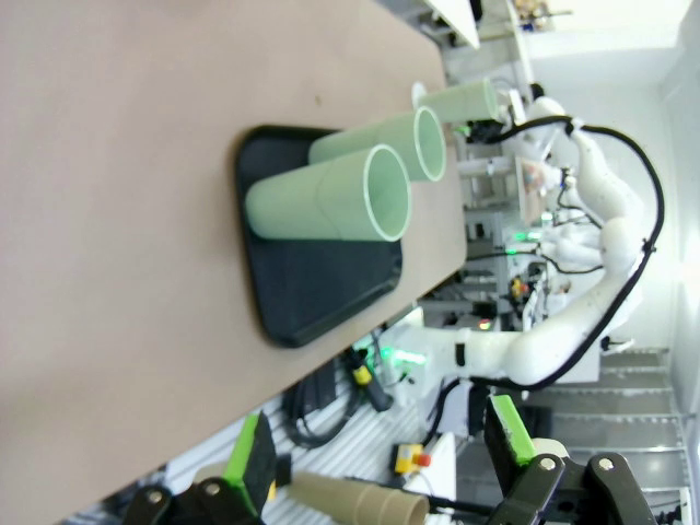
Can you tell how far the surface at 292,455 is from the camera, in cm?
About 67.4cm from the camera.
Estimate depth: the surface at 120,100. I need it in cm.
Estimated at 28.8cm.
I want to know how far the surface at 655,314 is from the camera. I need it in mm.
Around 3656mm.
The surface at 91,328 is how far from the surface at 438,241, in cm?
Looks like 72.4cm.
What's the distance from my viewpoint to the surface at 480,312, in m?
It's about 2.342m away.
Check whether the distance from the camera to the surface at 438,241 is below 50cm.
no
